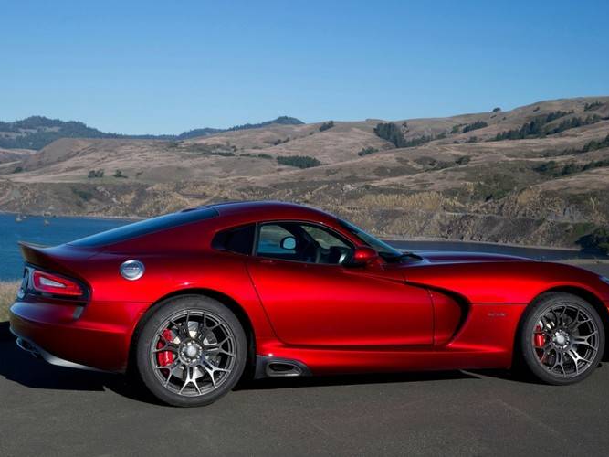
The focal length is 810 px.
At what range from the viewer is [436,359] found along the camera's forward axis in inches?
225

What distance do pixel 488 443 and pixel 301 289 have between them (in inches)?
64.7

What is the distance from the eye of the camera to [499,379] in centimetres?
616

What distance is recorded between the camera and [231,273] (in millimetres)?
5410

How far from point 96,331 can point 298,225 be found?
5.35 ft

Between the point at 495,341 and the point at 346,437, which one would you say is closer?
the point at 346,437

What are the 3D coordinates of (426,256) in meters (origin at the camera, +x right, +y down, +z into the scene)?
(0.97, 0.22, 6.41)

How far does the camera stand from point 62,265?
534cm

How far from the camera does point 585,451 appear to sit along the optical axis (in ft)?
14.4

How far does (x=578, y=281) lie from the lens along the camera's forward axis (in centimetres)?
609

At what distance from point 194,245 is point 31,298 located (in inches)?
44.7

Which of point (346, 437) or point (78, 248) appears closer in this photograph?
point (346, 437)

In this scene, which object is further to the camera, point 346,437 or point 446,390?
point 446,390

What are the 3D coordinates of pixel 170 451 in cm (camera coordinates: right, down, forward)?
(-72, 119, 434)

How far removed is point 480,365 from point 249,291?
1.79 m

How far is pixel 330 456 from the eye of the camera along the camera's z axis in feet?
14.1

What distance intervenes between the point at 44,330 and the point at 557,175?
7854 centimetres

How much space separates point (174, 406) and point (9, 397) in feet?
3.88

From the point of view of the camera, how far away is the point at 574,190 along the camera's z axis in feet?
213

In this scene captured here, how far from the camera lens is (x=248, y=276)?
214 inches

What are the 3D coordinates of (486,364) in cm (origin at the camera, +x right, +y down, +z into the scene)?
(132, 98, 585)
